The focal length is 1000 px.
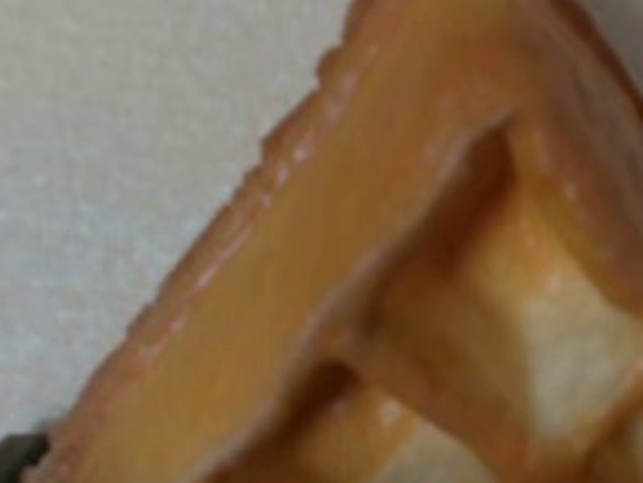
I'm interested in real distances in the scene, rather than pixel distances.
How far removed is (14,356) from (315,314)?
0.194ft

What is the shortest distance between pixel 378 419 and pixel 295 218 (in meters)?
0.017

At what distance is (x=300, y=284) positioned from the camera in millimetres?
77

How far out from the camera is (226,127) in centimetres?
11.1

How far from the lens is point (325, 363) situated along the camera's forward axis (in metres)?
0.077

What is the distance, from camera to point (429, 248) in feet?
0.252

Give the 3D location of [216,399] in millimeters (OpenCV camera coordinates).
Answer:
(-8, 12, 79)

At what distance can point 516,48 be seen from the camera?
76 millimetres

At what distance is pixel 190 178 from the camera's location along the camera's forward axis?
0.372ft

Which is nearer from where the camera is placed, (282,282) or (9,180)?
(282,282)

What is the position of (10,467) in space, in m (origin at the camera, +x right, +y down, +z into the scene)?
(-0.033, 0.024, 0.109)

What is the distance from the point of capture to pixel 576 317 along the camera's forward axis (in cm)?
7.8

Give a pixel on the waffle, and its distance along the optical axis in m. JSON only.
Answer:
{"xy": [459, 325], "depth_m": 0.079}

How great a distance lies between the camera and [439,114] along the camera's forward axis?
75mm

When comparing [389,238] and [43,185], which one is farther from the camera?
[43,185]
